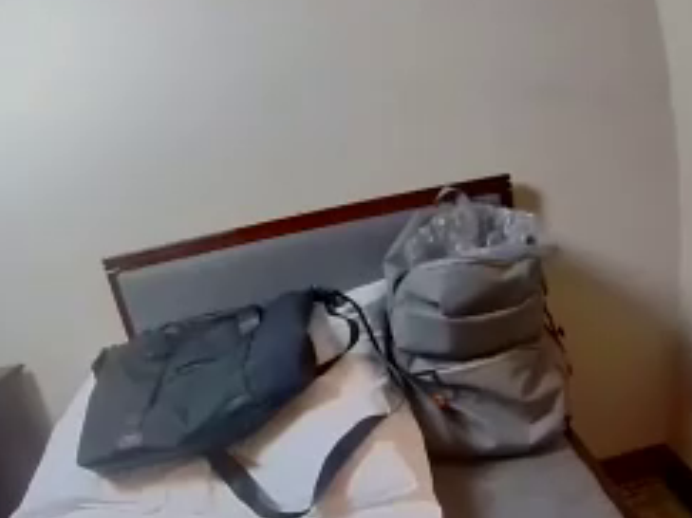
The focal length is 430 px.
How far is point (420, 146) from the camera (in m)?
0.823
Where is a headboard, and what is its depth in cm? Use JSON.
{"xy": [337, 249], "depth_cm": 85.9}
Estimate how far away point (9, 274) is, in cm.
100.6
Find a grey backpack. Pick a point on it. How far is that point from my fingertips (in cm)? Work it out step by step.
Where the fingertips would meet: pixel (273, 511), depth ≈ 10.7 cm
Grey backpack: pixel (476, 354), depth ≈ 61.5 cm
Ahead = object depth − fingertip depth = 61.5 − 10.7 = 50.8 cm
Right of the fingertips ≈ 27.3 cm
Down from the fingertips ≈ 1.4 cm
Straight-line distance = √(ahead² + right² + down²) = √(50.8² + 27.3² + 1.4²) = 57.7 cm
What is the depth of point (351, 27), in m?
0.763
